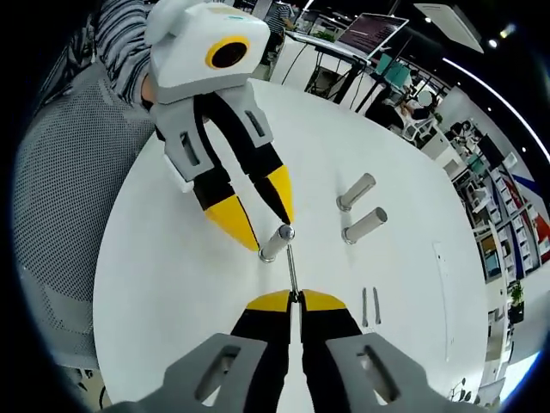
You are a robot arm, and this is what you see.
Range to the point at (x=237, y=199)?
Roughly 12.0 cm from the viewpoint.
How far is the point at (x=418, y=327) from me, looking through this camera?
19.3 cm.
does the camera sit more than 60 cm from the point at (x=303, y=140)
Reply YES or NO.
NO
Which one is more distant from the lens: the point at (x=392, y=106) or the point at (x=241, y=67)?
The point at (x=392, y=106), by depth.
